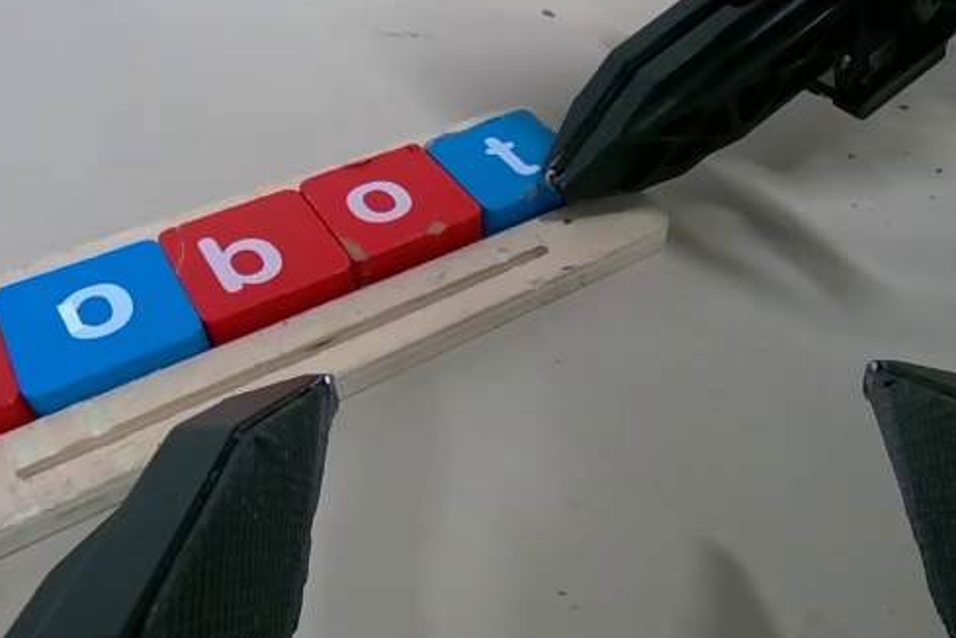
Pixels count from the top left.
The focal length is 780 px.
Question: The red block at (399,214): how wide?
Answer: 2.9 cm

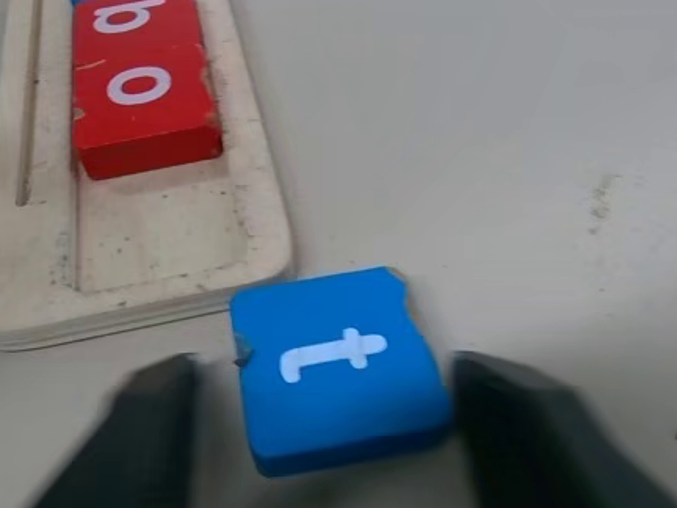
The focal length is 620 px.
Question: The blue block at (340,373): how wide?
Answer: 2.9 cm

